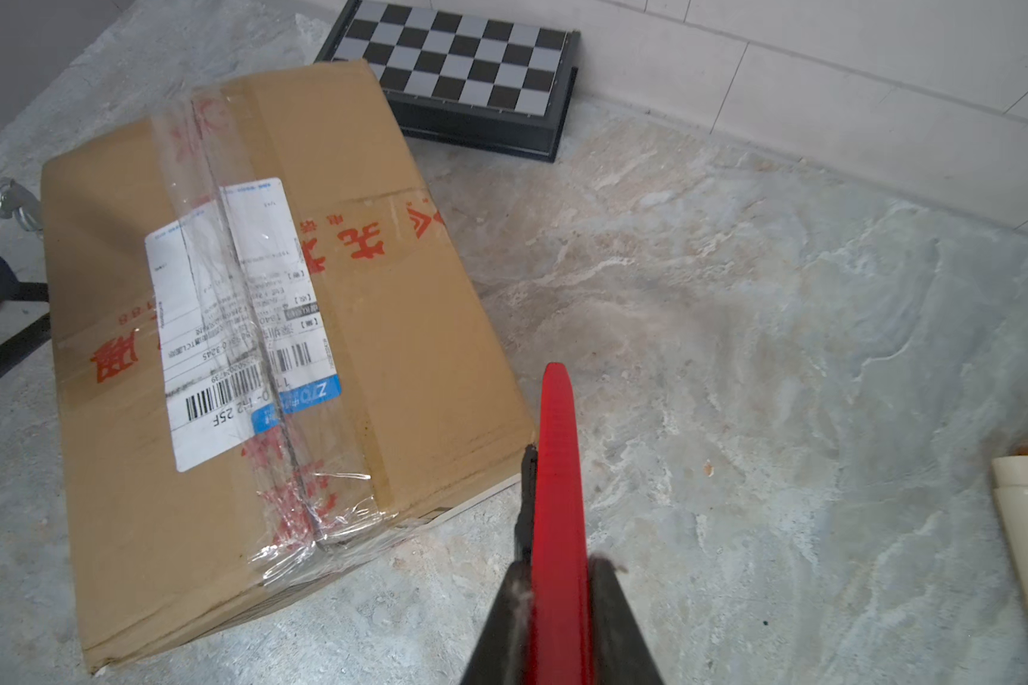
1. How wide should I open the fingers to get around the checkered board case? A rough figure will do. Spell it out.
one hundred twenty-seven millimetres
2. Estimate the physical length of the checkered board case from the picture. A rough figure will do. Spell it out.
two hundred fifty-two millimetres
3. I'd like the distance from the camera to the checkered board case. A rough figure will do. Spell it out.
three hundred ninety-two millimetres
